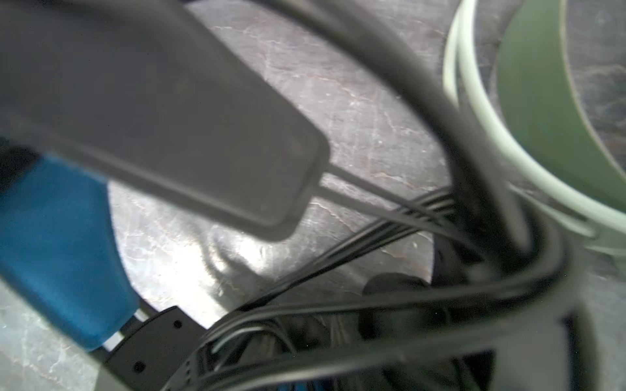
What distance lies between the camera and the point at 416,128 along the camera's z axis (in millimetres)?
137

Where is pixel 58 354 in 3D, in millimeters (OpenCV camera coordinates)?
(-198, 120, 174)

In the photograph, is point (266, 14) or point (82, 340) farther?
point (266, 14)

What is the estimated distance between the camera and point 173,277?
0.524 ft

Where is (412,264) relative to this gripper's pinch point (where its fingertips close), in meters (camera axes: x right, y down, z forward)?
(0.069, -0.009, 0.045)

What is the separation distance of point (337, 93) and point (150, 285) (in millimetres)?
186

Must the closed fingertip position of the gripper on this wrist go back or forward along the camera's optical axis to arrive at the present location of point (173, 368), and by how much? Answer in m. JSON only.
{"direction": "forward", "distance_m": 0.018}

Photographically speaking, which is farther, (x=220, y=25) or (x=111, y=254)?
(x=220, y=25)

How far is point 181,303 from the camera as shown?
6.29 inches

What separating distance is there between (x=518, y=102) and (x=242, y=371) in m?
0.159

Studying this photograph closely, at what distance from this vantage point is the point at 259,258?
0.498ft

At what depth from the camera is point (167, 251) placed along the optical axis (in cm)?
16.0

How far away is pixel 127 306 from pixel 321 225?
11.6cm

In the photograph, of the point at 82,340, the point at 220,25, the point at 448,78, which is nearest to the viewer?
the point at 82,340

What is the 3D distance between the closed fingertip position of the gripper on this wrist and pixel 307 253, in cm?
5.5

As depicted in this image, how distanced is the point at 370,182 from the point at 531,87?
8.4 cm

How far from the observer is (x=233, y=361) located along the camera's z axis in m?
0.082

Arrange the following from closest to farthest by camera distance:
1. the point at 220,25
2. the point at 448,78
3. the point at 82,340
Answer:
the point at 82,340, the point at 448,78, the point at 220,25

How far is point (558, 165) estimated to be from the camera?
0.098 metres

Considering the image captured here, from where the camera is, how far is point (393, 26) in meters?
0.137

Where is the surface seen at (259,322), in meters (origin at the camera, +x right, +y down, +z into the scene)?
(-0.018, 0.047, 0.086)

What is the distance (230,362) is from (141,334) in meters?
0.068

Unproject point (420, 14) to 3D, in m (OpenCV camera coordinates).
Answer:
(0.071, -0.104, 0.135)

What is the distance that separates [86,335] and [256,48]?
0.175 meters

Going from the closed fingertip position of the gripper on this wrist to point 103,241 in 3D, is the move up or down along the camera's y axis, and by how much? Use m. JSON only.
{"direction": "up", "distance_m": 0.029}

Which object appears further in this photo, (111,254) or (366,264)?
(366,264)

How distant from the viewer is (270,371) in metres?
0.059
